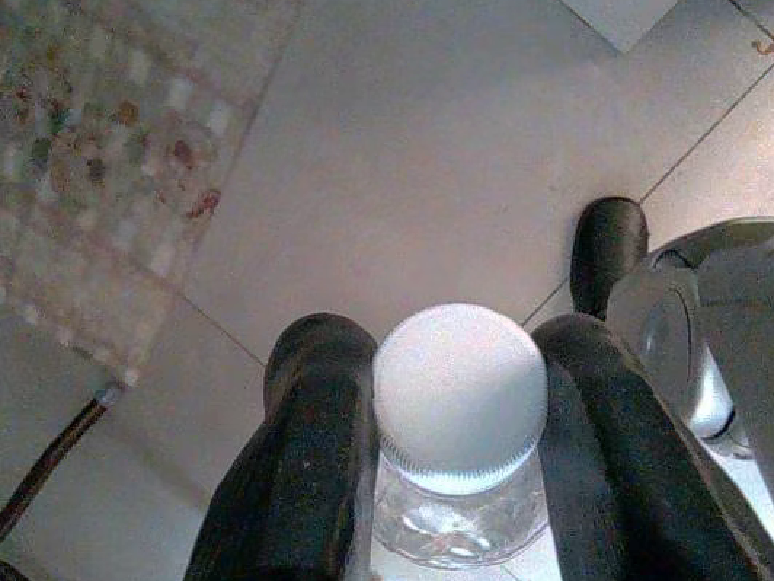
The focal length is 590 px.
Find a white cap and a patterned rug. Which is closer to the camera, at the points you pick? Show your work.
White cap: pixel (460, 373), depth ≈ 8.7 cm
Patterned rug: pixel (102, 89), depth ≈ 65.5 cm
Comparison: 8.7 < 65.5
Closer to the camera: white cap
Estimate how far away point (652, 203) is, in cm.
56.9
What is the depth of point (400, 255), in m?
0.63
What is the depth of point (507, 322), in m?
0.09
